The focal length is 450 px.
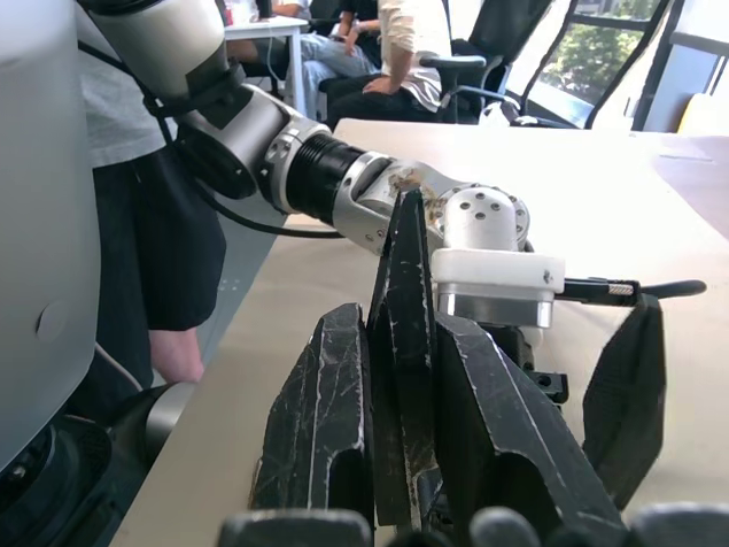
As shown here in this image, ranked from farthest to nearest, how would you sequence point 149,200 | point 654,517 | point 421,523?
point 149,200 → point 421,523 → point 654,517

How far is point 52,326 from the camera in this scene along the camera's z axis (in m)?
0.203

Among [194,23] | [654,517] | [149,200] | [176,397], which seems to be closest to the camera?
[654,517]

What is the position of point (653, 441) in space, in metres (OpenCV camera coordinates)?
(0.076, 0.044, 0.116)

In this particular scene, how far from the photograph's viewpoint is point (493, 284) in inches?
6.54

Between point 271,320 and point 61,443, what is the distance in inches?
6.26

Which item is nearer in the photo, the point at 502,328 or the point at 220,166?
the point at 502,328

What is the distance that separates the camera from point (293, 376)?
0.070 meters

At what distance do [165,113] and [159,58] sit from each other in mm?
35

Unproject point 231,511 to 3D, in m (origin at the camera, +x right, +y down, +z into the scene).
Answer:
(-0.059, 0.105, 0.199)

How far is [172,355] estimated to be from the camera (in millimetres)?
852

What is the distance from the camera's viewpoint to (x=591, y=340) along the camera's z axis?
28.9 centimetres

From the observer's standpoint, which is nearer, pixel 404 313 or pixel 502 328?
pixel 404 313

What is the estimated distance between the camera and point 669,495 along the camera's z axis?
0.201 meters

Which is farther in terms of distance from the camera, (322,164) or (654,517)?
(322,164)

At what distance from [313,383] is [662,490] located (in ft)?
0.708

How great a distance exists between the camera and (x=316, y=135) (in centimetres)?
30.2

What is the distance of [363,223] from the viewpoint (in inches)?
11.06

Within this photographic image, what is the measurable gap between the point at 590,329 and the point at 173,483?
264mm

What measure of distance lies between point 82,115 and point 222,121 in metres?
0.106

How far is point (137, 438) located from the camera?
355 millimetres

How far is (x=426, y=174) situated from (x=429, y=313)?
20.8cm

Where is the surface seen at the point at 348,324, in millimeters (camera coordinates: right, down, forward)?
(-3, 9, 80)
